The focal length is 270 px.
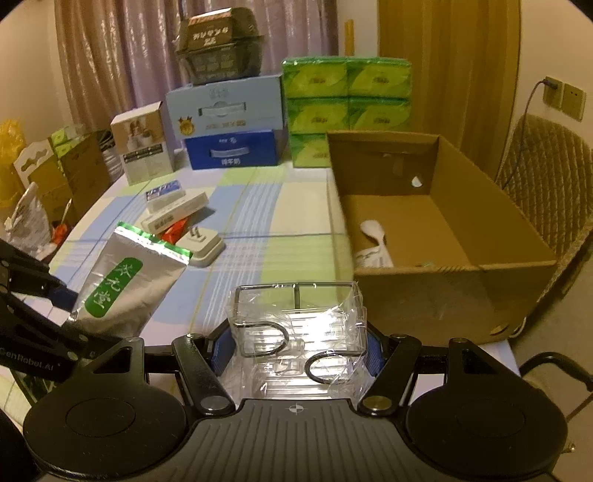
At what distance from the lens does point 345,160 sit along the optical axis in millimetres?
460

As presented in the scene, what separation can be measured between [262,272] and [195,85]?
475mm

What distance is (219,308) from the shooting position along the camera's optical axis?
0.34 m

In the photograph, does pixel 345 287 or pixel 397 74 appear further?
pixel 397 74

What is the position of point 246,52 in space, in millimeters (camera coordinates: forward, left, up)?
(462, 104, 430)

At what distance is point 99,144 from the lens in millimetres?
1209

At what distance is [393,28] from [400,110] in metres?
0.31

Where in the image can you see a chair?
[545, 178]

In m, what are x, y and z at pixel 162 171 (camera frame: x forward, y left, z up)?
(0.635, 0.345, 0.222)

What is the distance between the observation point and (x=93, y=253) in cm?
43.5

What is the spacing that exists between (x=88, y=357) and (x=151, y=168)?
62.1 cm

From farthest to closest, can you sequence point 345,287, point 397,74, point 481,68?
point 481,68 → point 397,74 → point 345,287

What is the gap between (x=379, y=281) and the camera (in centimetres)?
18.9

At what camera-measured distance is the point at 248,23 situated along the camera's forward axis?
1.389 feet

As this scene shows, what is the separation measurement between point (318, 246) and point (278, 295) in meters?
0.28

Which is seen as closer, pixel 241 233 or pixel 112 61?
pixel 241 233

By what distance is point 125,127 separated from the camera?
0.53 meters

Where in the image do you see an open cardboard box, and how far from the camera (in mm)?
(437, 237), 405 mm

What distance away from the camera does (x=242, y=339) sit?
11.8cm
